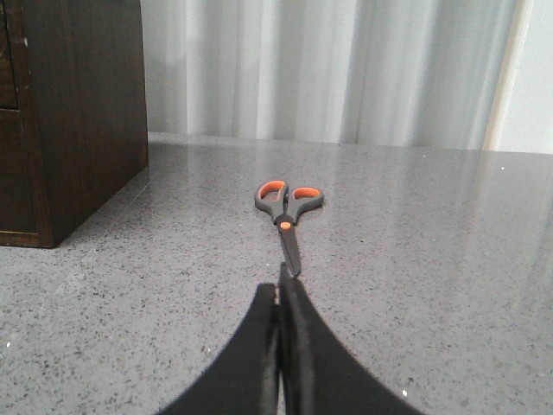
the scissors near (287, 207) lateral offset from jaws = right 0.9 centimetres
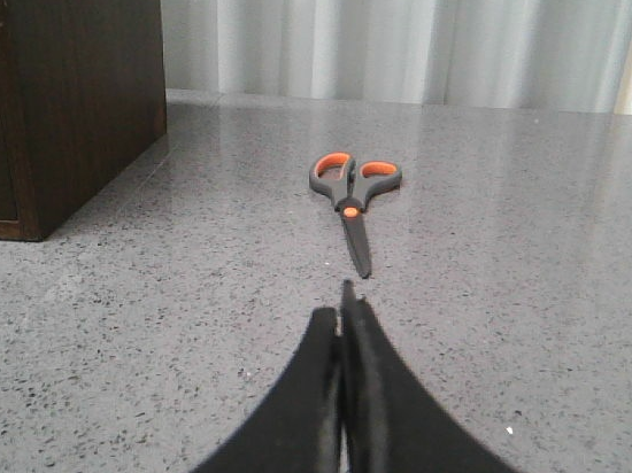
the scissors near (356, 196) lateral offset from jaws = right 1.2 centimetres
